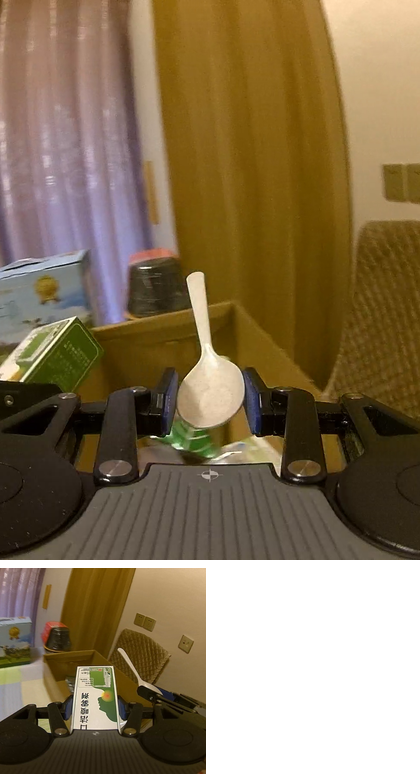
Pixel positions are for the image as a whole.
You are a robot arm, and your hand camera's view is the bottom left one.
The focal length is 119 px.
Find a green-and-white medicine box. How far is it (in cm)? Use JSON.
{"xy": [95, 698], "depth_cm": 13.3}
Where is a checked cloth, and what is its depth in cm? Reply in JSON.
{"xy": [7, 685], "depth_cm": 35.4}
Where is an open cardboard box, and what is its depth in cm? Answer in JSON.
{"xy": [72, 661], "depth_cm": 44.0}
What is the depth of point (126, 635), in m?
0.826
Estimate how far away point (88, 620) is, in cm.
74.4
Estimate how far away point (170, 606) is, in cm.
57.1
